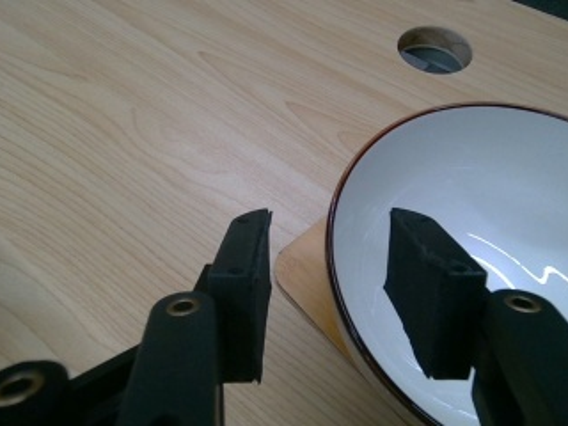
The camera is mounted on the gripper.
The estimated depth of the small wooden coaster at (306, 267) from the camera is 179 mm.
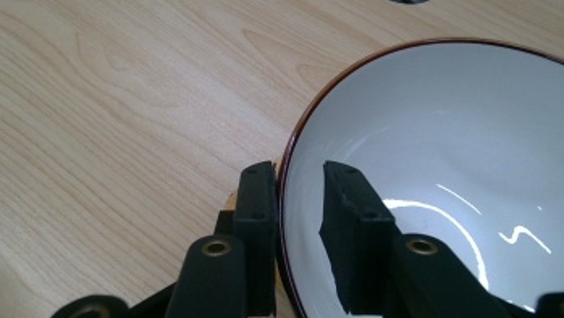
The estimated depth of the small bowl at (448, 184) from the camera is 145 mm.
